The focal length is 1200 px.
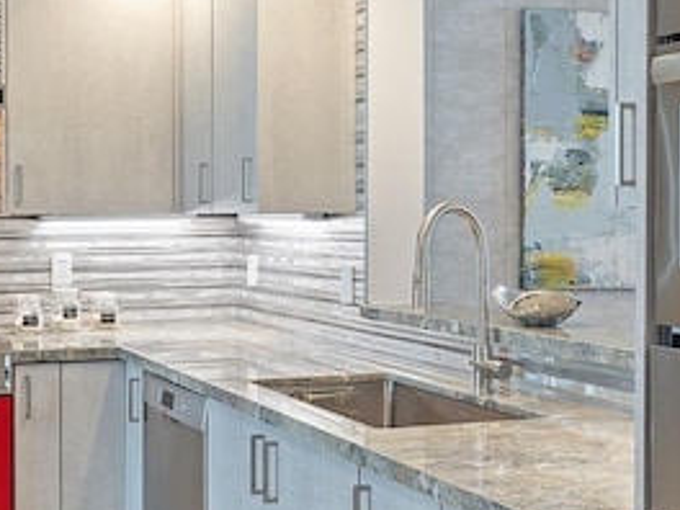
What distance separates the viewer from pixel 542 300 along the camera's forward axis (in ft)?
9.84

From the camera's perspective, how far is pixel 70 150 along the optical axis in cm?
416

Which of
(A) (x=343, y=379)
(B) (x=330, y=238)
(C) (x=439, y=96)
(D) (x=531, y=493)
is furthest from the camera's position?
(C) (x=439, y=96)

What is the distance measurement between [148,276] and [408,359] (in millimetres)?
1476

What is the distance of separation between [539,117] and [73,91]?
2049 mm

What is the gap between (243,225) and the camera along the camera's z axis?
15.5ft

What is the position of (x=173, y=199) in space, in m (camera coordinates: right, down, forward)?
(-0.60, -0.20, 4.32)

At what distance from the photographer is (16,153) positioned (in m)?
4.08

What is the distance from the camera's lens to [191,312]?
4712mm

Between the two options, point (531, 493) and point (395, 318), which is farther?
point (395, 318)

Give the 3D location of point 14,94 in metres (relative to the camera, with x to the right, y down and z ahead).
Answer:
(-1.13, -0.56, 4.08)

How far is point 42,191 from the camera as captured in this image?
4122 millimetres

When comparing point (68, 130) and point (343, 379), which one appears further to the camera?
point (68, 130)

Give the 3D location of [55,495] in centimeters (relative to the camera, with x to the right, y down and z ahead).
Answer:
(-93, 79, 386)

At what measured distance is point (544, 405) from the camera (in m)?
2.79

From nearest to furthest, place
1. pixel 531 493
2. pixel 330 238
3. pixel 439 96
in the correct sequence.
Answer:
pixel 531 493 → pixel 330 238 → pixel 439 96

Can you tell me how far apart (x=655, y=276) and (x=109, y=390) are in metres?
2.65

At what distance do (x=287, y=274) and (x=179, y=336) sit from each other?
1.48 ft

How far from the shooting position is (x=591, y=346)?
2.68 m

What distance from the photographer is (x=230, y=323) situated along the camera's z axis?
4.72m

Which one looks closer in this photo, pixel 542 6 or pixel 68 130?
pixel 68 130

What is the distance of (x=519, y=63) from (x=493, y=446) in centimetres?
312

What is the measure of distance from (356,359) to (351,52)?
0.97m
